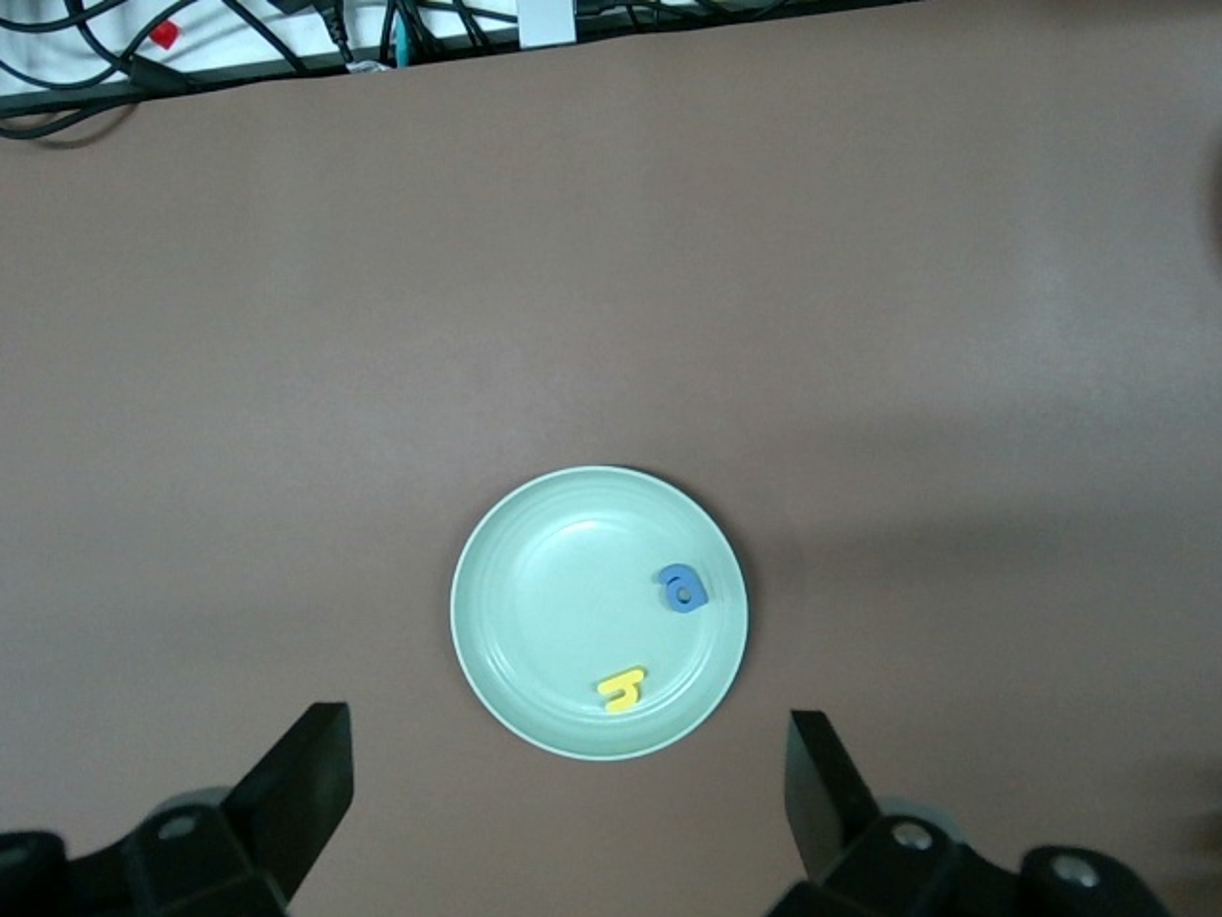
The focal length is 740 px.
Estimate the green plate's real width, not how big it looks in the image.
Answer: 20.0 cm
